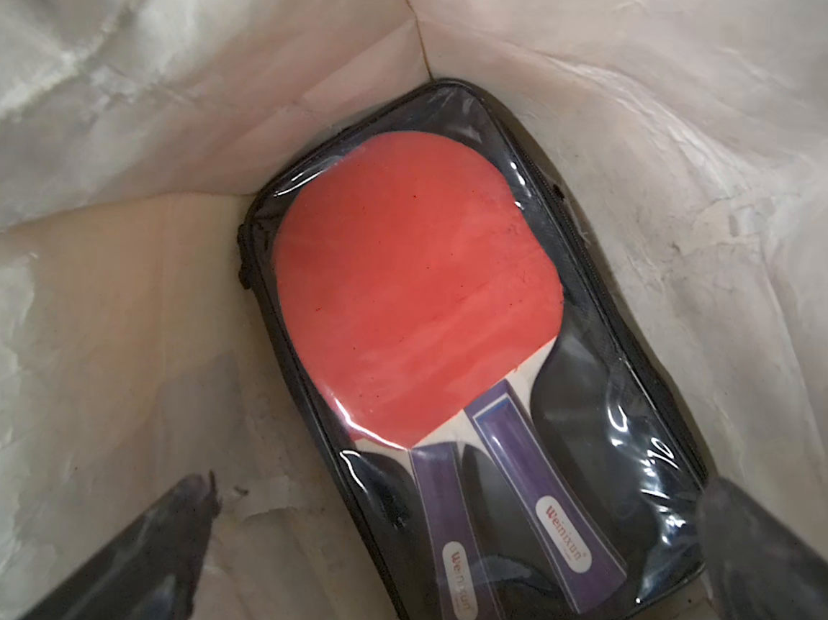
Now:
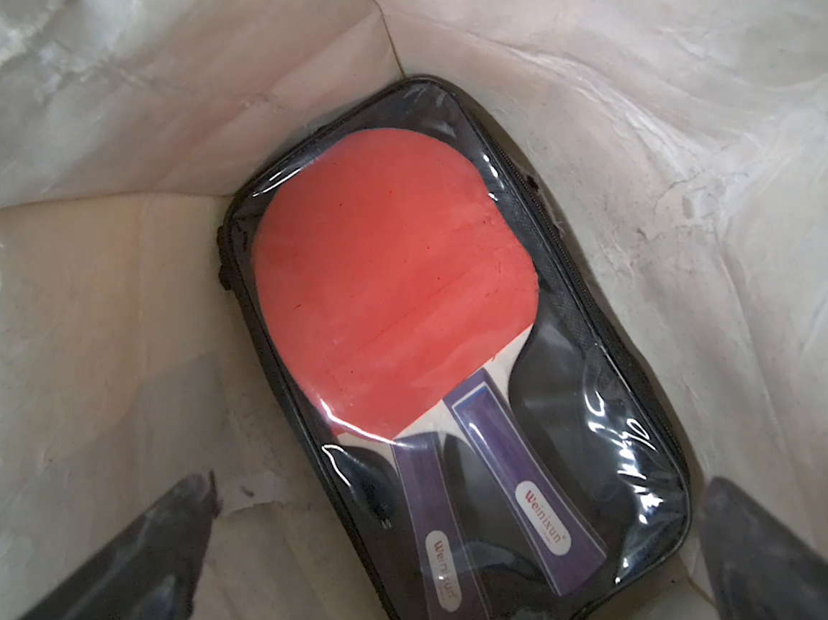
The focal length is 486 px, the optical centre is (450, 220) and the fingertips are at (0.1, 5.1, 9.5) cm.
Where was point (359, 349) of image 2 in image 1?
[379, 354]
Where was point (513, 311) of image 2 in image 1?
[537, 322]
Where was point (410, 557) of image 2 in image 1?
[426, 567]
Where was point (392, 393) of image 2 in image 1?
[411, 401]
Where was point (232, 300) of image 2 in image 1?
[251, 300]
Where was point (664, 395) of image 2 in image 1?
[689, 414]
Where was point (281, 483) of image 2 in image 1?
[295, 488]
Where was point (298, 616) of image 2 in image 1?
out of view
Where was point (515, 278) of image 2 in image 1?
[540, 289]
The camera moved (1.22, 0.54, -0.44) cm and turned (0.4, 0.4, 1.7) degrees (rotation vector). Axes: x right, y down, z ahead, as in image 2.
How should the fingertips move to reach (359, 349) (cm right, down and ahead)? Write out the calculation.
Match in image 1: (379, 354)
Lens distortion: small
Without the rotation = (379, 354) rotated by (-0.4, -0.4, -1.7) degrees = (379, 360)
Shift in x = 379 − 359 = 20 px
Pixels from centre = 379 − 450 = -71 px
Depth = (focal length × move right − pixels from centre × move ahead) / shift = (486 × 1.22 − (-71) × (-0.44)) / 20 = (592.92 − 31.24) / 20 = 561.68 / 20 = 28.1 cm
Right of the camera ≈ -5.3 cm
Down from the camera ≈ 7.0 cm
From the fingertips = (right, down, depth) − fingertips = (-5.3, 7.0, 28.1) − (0.1, 5.1, 9.5) = (-5.4, 1.9, 18.6) cm
Would the fingertips close on that exact spot? no
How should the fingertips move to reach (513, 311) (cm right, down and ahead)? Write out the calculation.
Match in image 1: (537, 322)
Lens distortion: small
Without the rotation = (537, 322) rotated by (-0.4, -0.4, -1.7) degrees = (537, 323)
Shift in x = 537 − 513 = 24 px
Pixels from centre = 537 − 450 = 87 px
Depth = (focal length × move right − pixels from centre × move ahead) / shift = (486 × 1.22 − 87 × (-0.44)) / 24 = (592.92 − (-38.28)) / 24 = 631.2 / 24 = 26.3 cm
Right of the camera ≈ 3.4 cm
Down from the camera ≈ 4.6 cm
From the fingertips = (right, down, depth) − fingertips = (3.4, 4.6, 26.3) − (0.1, 5.1, 9.5) = (3.3, -0.5, 16.8) cm
Would the fingertips close on that exact spot? no
